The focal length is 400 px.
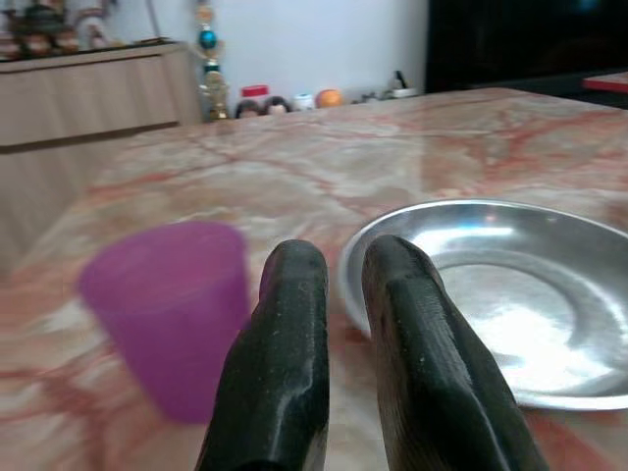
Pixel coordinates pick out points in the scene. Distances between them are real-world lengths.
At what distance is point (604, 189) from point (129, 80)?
92.1cm

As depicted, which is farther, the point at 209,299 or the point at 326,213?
the point at 326,213

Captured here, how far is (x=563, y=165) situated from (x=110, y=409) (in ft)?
1.64

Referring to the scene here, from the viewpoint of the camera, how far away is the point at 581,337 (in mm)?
220

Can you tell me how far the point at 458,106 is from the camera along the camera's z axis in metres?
0.80

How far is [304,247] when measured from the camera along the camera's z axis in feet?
0.33

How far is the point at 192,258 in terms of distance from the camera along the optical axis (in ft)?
0.64

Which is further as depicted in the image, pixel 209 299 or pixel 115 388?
pixel 115 388

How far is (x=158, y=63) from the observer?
0.89m

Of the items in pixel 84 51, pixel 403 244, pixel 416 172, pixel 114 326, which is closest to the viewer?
pixel 403 244

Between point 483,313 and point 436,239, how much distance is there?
2.91 inches

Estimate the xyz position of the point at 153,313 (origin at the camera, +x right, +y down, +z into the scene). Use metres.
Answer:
(-0.061, 0.029, 0.148)

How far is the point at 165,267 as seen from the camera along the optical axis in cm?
19.1

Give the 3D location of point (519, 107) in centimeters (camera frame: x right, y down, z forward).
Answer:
(38.4, -24.6, 75.6)

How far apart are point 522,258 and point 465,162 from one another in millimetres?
247

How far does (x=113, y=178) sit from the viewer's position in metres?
0.58

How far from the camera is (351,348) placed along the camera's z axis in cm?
23.1

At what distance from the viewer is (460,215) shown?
309 mm

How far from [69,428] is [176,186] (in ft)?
1.19

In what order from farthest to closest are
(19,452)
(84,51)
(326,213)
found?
1. (84,51)
2. (326,213)
3. (19,452)

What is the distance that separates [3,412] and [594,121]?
778 millimetres

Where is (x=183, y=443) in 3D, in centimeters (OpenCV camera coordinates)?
(-6.4, 9.9, 18.9)

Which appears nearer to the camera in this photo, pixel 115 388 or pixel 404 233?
pixel 115 388
